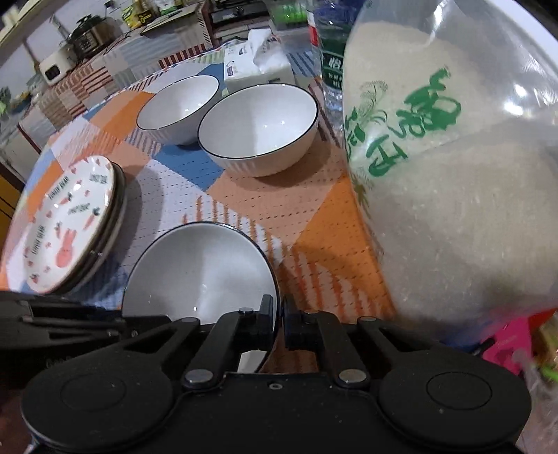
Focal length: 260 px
<question>What's the distance from my viewpoint to pixel (327, 65)? Tell me briefly.</question>
<answer>Looks like 20.4 cm.</answer>
<question>What's the distance from my viewpoint to pixel (449, 370)? Tell me briefly.</question>
<answer>Looks like 5.1 cm.</answer>
<question>What's the distance from my viewpoint to pixel (381, 38)? Tell me briefly.</question>
<answer>Looks like 10.3 cm.</answer>
<question>What's the distance from my viewpoint to pixel (494, 213)? Tell me briefly.</question>
<answer>Looks like 7.1 cm.</answer>
<question>What's the distance from my viewpoint to pixel (178, 75)? Tell me briefly.</question>
<answer>Looks like 44.6 cm.</answer>
